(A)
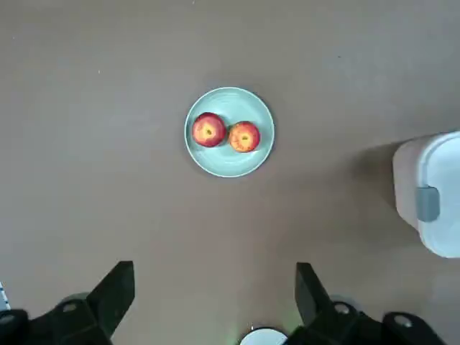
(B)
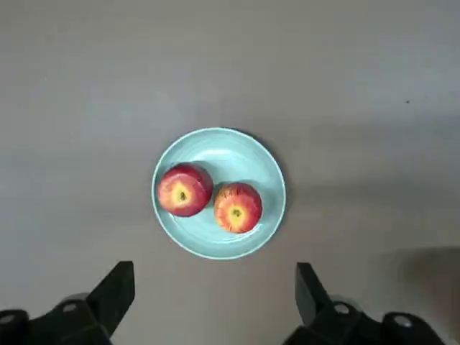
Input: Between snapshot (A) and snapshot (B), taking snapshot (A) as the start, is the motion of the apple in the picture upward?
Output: no
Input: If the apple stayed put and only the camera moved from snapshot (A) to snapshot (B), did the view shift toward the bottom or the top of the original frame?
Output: the top
